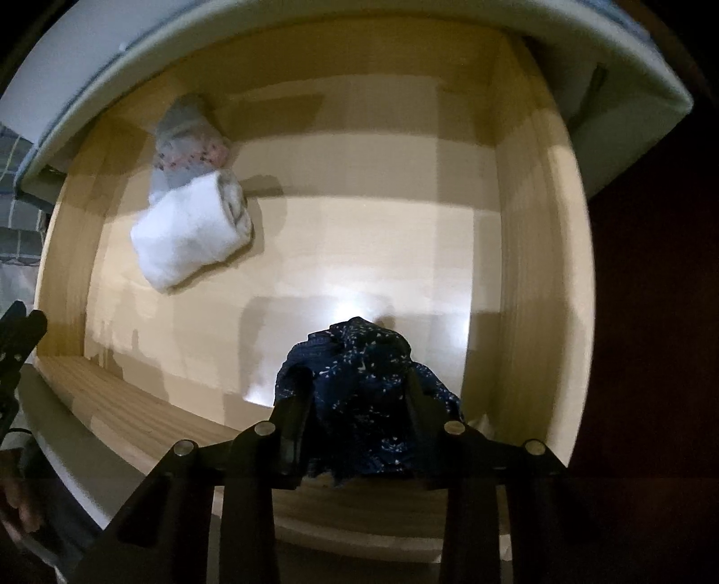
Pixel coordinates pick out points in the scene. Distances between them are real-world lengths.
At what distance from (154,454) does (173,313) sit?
0.11 metres

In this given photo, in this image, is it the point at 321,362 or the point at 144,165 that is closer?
the point at 321,362

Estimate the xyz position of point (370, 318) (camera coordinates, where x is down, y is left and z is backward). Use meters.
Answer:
(0.007, -0.006, -0.154)

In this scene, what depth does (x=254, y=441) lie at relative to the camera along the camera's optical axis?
0.205 ft

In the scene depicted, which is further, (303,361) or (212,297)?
(212,297)

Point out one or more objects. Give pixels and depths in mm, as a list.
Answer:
- patterned roll [189, 139]: 149 mm
- white roll [191, 232]: 132 mm

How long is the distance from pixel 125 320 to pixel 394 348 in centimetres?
23.8

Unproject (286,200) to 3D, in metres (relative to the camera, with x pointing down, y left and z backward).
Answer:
(-0.069, 0.048, -0.170)

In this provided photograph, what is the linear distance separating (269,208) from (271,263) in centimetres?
4.0

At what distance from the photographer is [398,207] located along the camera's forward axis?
0.522ft

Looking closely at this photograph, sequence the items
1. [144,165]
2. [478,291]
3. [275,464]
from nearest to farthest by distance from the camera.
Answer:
[275,464], [478,291], [144,165]

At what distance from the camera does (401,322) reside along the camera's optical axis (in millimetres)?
151

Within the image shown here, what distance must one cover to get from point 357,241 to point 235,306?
88 mm

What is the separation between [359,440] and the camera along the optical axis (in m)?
0.08

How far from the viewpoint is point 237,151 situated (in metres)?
0.18

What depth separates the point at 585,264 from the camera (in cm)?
7.4

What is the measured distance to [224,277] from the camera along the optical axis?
0.17m

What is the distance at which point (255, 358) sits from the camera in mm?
160
